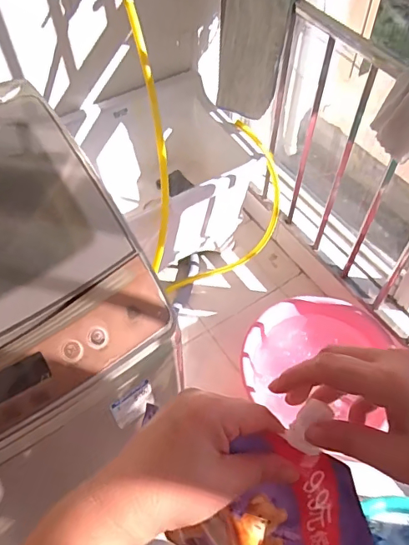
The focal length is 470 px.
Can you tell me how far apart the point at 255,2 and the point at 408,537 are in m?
1.329

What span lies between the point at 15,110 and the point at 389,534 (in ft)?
3.868

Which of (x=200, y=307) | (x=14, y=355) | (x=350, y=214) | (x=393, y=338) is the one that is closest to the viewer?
(x=14, y=355)

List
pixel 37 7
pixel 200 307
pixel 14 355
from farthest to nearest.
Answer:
1. pixel 200 307
2. pixel 37 7
3. pixel 14 355

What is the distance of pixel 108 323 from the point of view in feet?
1.881

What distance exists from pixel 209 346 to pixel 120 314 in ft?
3.122

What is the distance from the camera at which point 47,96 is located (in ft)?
4.184

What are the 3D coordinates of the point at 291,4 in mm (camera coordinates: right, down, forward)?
(200, -617, 1070)

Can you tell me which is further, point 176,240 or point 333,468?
point 176,240

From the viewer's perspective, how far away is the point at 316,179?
1.851 m

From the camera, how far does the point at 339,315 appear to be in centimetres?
143.8

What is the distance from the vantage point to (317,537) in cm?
33.3

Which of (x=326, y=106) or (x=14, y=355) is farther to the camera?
(x=326, y=106)

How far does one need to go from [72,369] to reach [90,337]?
0.043m

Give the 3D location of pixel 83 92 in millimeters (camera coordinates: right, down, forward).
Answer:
(-342, -510, 1321)

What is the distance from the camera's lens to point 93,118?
1372 millimetres

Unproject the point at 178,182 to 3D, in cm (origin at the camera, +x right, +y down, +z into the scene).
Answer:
(-9.2, -31.6, 163.4)

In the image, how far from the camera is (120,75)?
1336mm

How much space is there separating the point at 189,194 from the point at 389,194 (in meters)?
0.901

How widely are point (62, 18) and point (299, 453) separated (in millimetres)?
1206

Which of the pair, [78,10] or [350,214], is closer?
[78,10]

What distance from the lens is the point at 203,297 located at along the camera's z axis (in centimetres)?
163.0

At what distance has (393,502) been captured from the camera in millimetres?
1107
